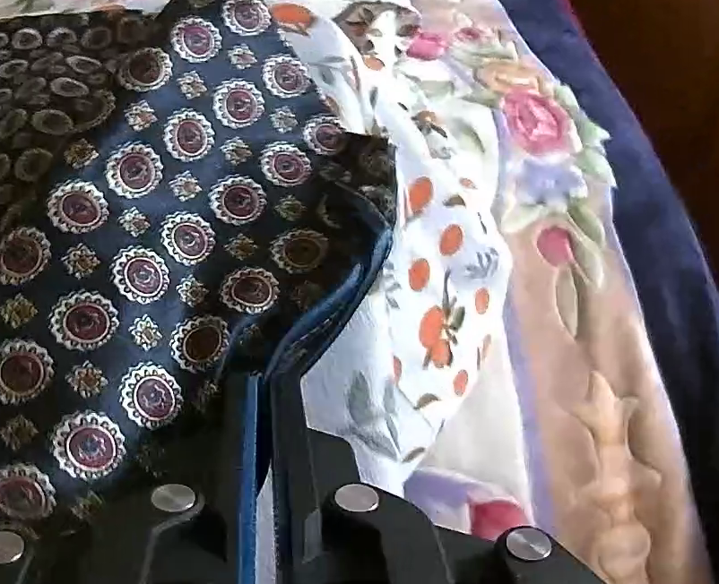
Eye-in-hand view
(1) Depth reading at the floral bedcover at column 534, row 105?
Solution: 67.5cm
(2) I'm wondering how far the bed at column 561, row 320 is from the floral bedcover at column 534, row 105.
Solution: 31.2cm
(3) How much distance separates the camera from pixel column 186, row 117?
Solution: 16.1cm
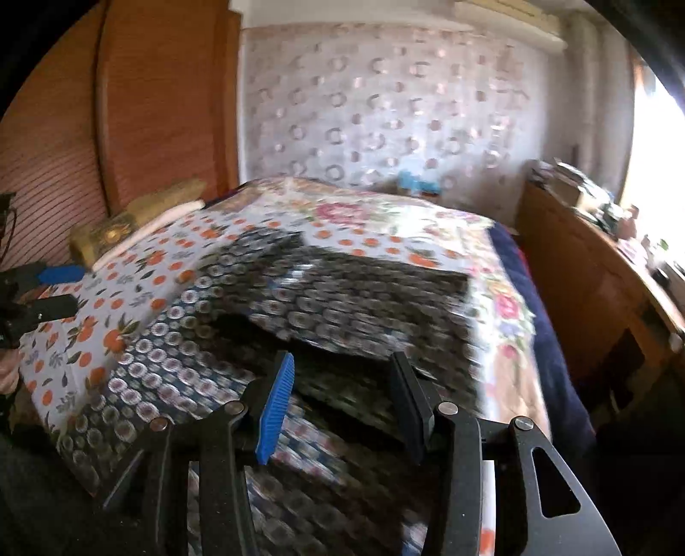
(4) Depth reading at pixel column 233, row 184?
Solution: 137.9cm
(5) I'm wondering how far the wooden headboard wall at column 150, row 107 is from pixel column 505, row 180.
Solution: 236.7cm
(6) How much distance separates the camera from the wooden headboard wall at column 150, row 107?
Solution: 63.2cm
